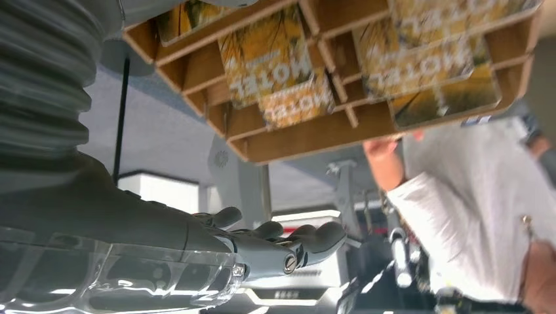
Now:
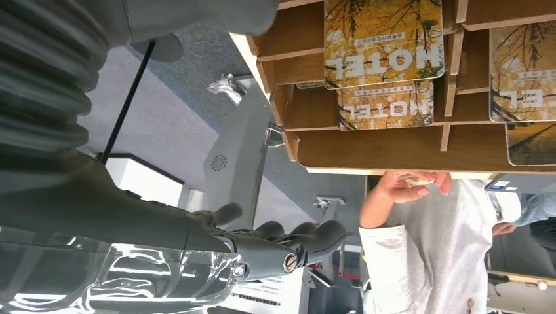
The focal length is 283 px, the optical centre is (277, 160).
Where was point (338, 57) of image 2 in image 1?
[237, 80]
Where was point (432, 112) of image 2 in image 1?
[332, 99]
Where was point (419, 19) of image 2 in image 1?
[287, 37]
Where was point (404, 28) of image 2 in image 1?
[278, 46]
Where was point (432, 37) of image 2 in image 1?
[299, 50]
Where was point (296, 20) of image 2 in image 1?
[203, 53]
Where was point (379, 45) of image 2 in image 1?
[264, 64]
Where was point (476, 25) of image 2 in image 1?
[331, 31]
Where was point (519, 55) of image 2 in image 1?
[376, 43]
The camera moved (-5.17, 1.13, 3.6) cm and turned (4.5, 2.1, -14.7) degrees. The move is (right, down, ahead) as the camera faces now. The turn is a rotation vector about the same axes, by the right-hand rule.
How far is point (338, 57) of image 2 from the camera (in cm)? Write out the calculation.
Same point in image 1: (237, 80)
Lens distortion: small
Without the rotation = (237, 80) rotated by (-4.5, -2.1, 14.7) degrees = (246, 94)
Shift in x = 246 - 338 = -92 px
Pixels from centre = 246 - 277 = -31 px
Depth = (focal length * move right - pixels from centre * move ahead) / shift = (283 * (-5.17) - (-31) * 3.6) / (-92) = (-1463.11 - (-111.6)) / (-92) = -1351.51 / (-92) = 14.7 cm
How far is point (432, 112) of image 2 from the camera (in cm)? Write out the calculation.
Same point in image 1: (332, 99)
Lens distortion: small
Without the rotation = (332, 99) rotated by (-4.5, -2.1, 14.7) degrees = (331, 136)
Shift in x = 331 - 432 = -101 px
Pixels from centre = 331 - 277 = 54 px
Depth = (focal length * move right - pixels from centre * move ahead) / shift = (283 * (-5.17) - 54 * 3.6) / (-101) = (-1463.11 - 194.4) / (-101) = -1657.51 / (-101) = 16.4 cm
